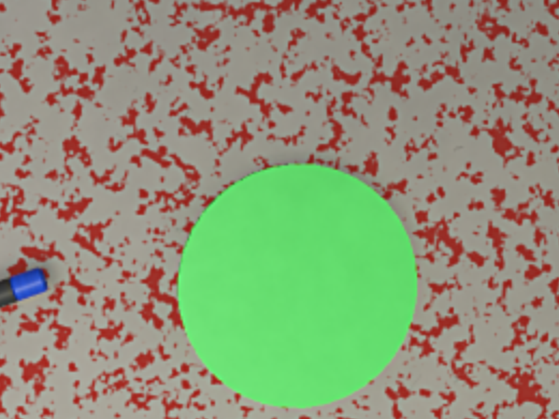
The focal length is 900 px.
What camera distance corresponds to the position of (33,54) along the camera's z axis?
0.363 meters

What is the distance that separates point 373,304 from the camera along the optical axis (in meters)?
0.396

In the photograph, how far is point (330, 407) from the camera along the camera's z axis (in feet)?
1.309

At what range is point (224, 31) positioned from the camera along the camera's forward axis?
0.378 m

